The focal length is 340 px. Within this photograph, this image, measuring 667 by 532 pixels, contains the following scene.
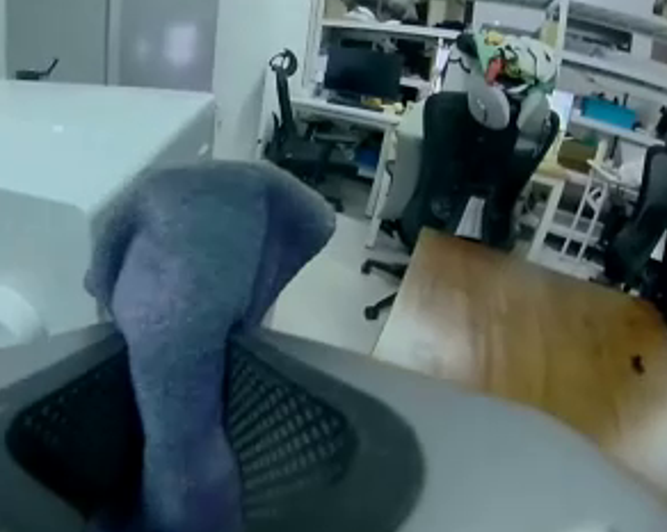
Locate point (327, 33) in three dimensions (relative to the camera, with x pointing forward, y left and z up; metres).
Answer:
(2.769, -0.088, 2.082)

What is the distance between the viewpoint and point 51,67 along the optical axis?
0.468 meters

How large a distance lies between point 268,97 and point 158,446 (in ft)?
7.715

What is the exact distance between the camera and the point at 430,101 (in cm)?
119.8

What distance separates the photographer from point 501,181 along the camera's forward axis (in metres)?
1.290

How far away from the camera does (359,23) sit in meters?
2.523

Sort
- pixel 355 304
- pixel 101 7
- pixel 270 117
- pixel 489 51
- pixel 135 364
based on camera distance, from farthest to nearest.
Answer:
1. pixel 270 117
2. pixel 355 304
3. pixel 489 51
4. pixel 101 7
5. pixel 135 364

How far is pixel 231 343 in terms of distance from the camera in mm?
96

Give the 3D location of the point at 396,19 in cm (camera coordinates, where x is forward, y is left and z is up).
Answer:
(300.9, -80.7, 233.6)

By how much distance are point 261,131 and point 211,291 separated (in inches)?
90.93

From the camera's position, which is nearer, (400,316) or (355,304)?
(400,316)

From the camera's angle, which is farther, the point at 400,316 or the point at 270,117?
the point at 270,117

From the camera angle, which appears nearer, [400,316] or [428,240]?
[400,316]

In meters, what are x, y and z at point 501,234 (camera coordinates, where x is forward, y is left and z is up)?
(1.425, -0.663, 0.097)

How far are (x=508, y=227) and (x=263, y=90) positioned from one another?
1533 millimetres

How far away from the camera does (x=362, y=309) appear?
178.9cm

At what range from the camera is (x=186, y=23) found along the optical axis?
758mm

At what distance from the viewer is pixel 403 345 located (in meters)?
0.536

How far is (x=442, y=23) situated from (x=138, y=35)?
2.834 m

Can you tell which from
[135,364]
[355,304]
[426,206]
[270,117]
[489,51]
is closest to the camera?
[135,364]

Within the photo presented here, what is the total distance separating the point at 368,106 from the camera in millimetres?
2610

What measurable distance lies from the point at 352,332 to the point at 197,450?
5.163 ft

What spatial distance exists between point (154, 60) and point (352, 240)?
1760 mm
